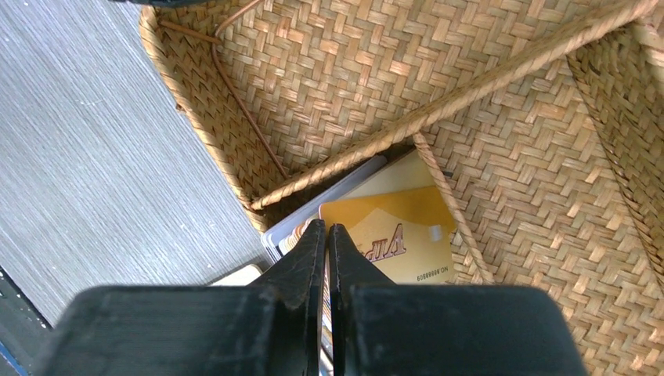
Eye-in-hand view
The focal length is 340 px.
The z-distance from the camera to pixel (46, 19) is 8.6 inches.
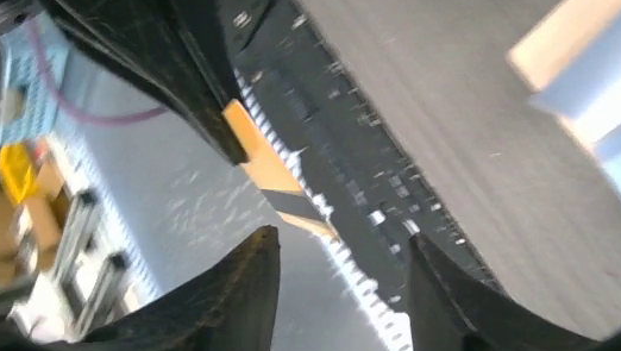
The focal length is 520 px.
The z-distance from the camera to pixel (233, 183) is 22.0 inches.
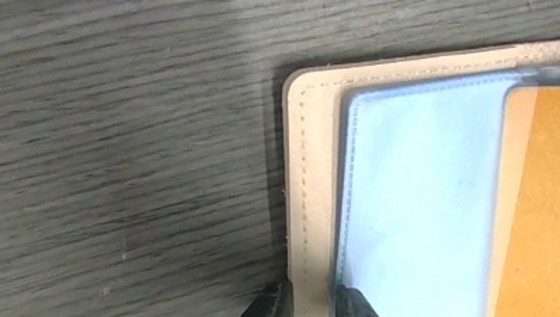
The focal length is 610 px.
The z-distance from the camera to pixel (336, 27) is 5.1 inches.
